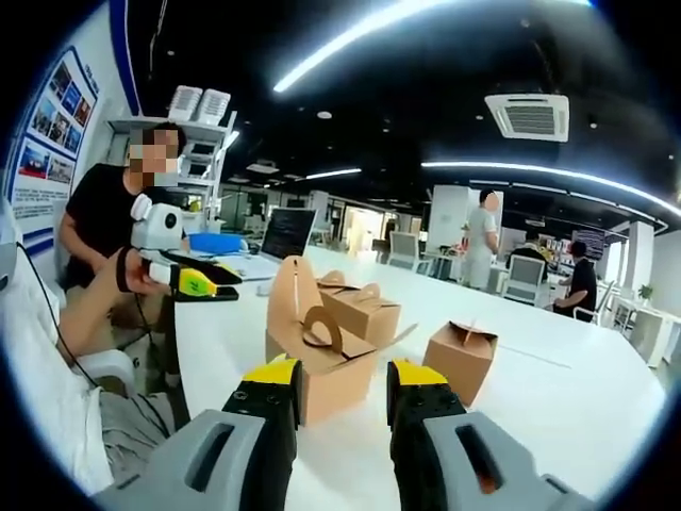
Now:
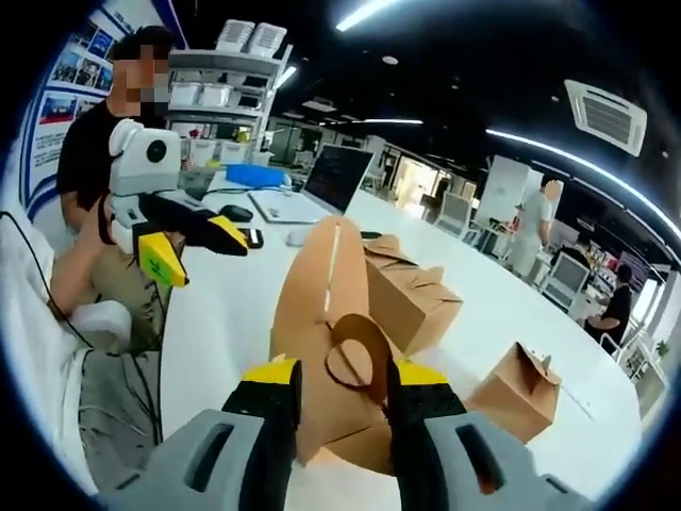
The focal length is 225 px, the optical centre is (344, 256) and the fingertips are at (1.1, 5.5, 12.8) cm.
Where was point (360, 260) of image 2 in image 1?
[314, 280]
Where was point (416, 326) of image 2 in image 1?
[365, 324]
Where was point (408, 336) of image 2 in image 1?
[362, 332]
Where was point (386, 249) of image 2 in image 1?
[335, 282]
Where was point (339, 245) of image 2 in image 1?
[299, 276]
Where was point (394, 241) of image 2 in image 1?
[339, 275]
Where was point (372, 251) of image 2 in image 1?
[325, 284]
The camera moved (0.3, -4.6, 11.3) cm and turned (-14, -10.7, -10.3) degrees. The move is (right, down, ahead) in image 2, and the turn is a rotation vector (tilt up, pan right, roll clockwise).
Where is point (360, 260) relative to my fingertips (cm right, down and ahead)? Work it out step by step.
Match in image 1: (314, 280)
Lens distortion: small
With the camera's turn undone = (314, 280) rotated by (14, 10.7, 10.3) degrees = (357, 223)
Disparity in y = 223 − 260 = -37 px
Pixels from centre = 223 − 256 = -33 px
Depth = (focal length × move down − pixels from centre × move ahead) / disparity = (225 × (-4.6) − (-33) × 11.3) / (-37) = (-1035 − (-372.9)) / (-37) = -662.1 / (-37) = 17.9 cm
Right of the camera = (x − centre x) × depth / focal length = (360 − 344) × 17.9 / 225 = 1.3 cm
Down from the camera = (y − centre y) × depth / focal length = (260 − 256) × 17.9 / 225 = 0.3 cm
Offset = (right, down, depth) − fingertips = (1.3, 0.3, 17.9) − (1.1, 5.5, 12.8) = (0.2, -5.2, 5.1) cm
Would the fingertips close on that exact spot? no
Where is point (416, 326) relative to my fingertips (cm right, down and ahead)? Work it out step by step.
Match in image 1: (365, 324)
Lens distortion: small
With the camera's turn undone = (365, 324) rotated by (14, 10.7, 10.3) degrees = (399, 275)
Disparity in y = 275 − 326 = -51 px
Pixels from centre = 275 − 256 = 19 px
Depth = (focal length × move down − pixels from centre × move ahead) / disparity = (225 × (-4.6) − 19 × 11.3) / (-51) = (-1035 − 214.7) / (-51) = -1249.7 / (-51) = 24.5 cm
Right of the camera ≈ 8.4 cm
Down from the camera ≈ 8.1 cm
Offset = (right, down, depth) − fingertips = (8.4, 8.1, 24.5) − (1.1, 5.5, 12.8) = (7.3, 2.6, 11.7) cm
Would the fingertips close on that exact spot? no
